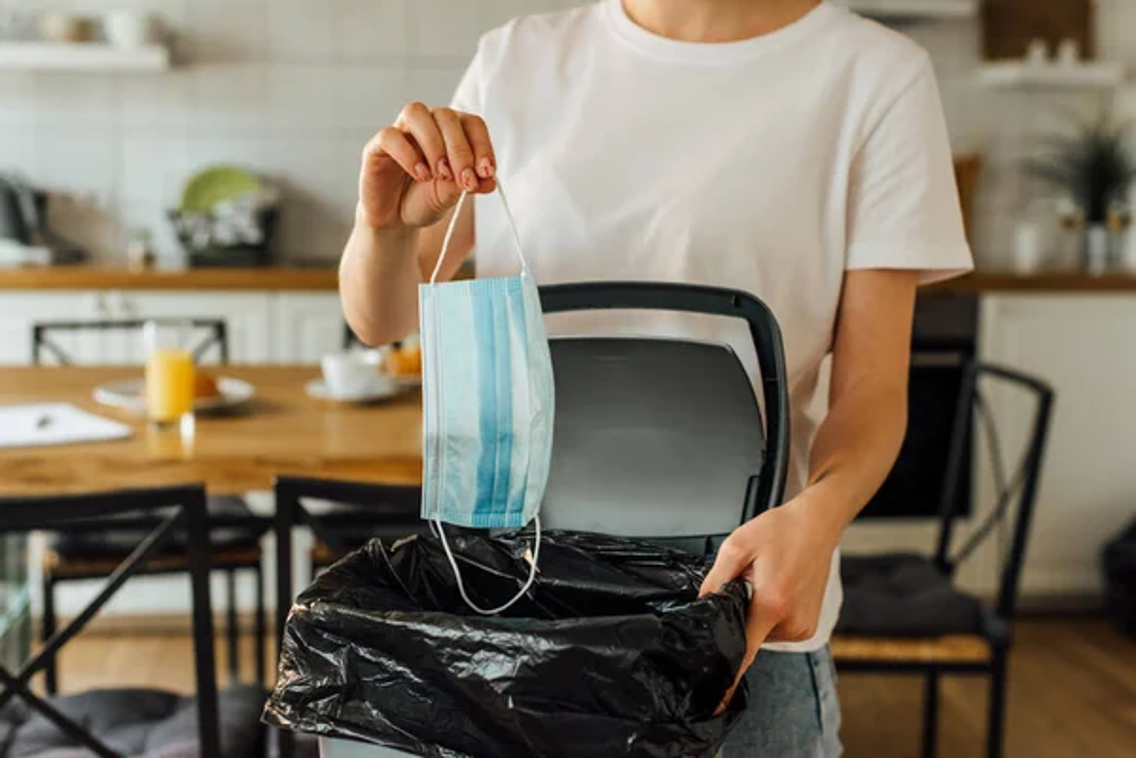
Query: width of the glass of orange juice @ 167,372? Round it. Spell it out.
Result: six centimetres
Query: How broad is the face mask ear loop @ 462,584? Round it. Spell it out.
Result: seven centimetres
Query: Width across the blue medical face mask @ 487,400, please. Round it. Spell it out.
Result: nine centimetres
